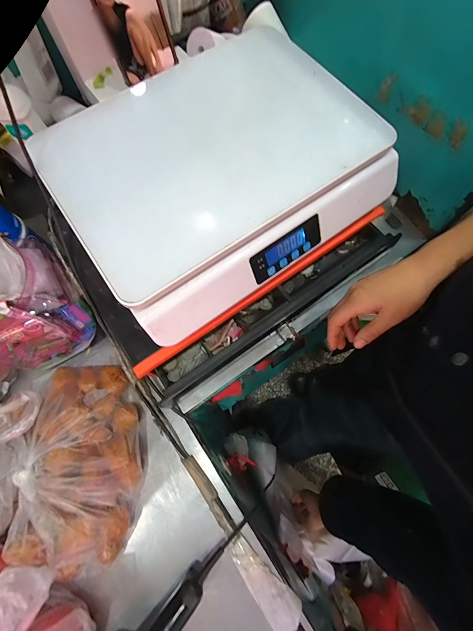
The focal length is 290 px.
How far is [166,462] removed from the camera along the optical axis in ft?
1.349

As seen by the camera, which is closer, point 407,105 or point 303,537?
point 407,105

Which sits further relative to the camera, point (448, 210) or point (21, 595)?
point (448, 210)

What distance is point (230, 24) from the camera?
18.36 inches

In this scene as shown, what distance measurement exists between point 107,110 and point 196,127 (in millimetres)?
108

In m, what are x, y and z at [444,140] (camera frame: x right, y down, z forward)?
(0.290, -0.244, 0.403)

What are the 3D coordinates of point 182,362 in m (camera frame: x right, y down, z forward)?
(-0.075, 0.066, 0.407)

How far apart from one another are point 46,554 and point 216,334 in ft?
1.070

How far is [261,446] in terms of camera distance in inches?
26.58

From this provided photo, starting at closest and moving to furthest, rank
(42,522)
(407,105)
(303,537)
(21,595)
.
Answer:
(21,595), (42,522), (407,105), (303,537)

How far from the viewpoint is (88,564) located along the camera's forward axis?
356 mm

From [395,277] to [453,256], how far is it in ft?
0.174

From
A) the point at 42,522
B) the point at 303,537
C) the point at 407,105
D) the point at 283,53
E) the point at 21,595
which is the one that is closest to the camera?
the point at 21,595

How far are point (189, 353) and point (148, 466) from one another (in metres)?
0.169

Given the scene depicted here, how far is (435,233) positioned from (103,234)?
51.8cm

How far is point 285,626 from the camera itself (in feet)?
1.133

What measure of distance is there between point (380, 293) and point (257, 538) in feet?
1.149

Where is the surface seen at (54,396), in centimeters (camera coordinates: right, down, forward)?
(-24.1, 10.8, 38.3)

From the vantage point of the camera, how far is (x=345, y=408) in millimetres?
570

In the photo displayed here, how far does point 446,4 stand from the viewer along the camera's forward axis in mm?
325

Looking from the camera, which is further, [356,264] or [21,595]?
[356,264]

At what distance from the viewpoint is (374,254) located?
0.416 m

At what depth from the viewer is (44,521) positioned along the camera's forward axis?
332mm
